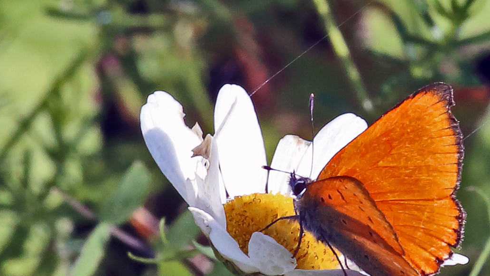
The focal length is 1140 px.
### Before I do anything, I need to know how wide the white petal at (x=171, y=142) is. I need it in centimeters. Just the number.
0.5

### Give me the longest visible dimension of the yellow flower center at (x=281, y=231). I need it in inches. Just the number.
0.5

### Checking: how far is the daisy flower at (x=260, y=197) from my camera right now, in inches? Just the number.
4.6

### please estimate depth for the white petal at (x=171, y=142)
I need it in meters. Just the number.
0.107

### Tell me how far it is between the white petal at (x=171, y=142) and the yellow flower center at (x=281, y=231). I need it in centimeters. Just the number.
1.5

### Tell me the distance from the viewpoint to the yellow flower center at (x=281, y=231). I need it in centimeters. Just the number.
11.4

